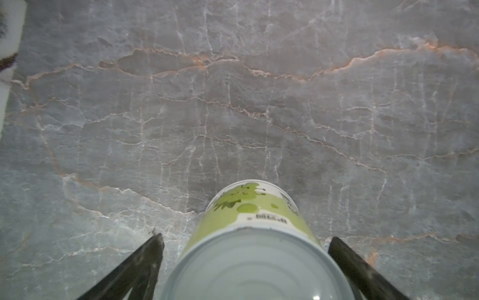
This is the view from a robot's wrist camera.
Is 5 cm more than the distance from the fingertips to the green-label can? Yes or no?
yes
